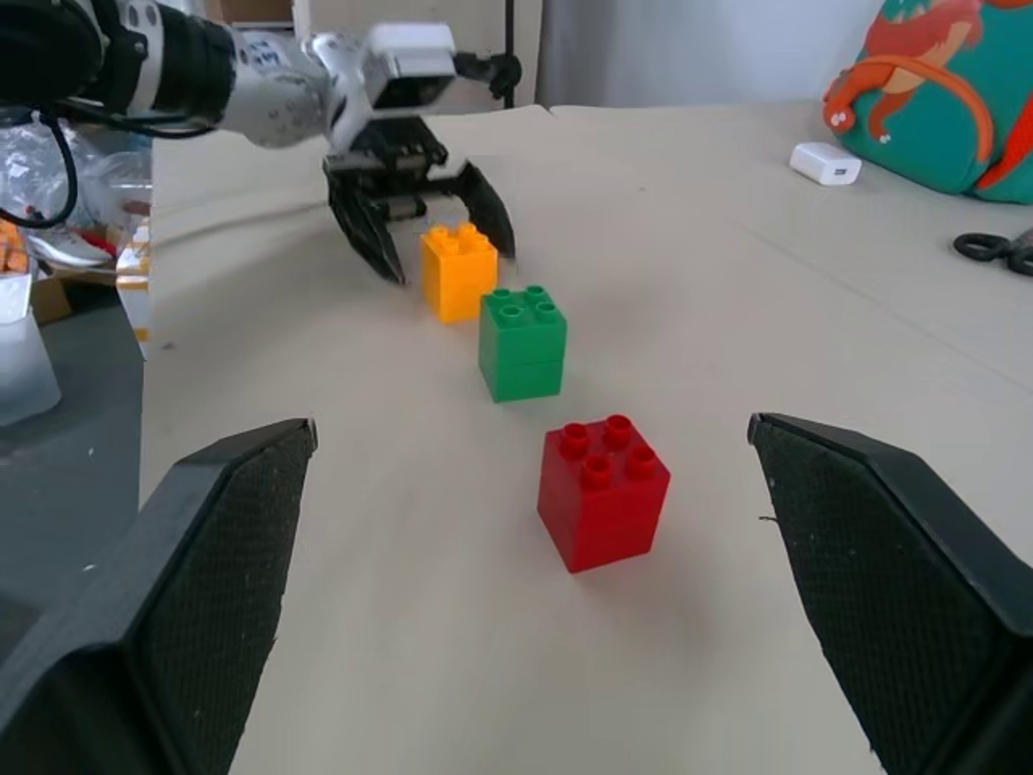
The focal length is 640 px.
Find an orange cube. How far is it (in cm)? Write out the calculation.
Position in the image: (460, 259)
Opposite edges: (459, 226), (462, 320)
Apparent size = √((462 - 459)² + (320 - 226)²) = 94 px
Real size ≈ 4.9 cm
Distance = focal length · real size / apparent size = 640 · 4.9 / 94 = 33.4 cm
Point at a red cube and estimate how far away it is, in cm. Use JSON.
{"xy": [604, 480], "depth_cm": 19.2}
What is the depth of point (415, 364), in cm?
30.7
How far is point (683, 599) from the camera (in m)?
0.20
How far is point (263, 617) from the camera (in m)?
0.08
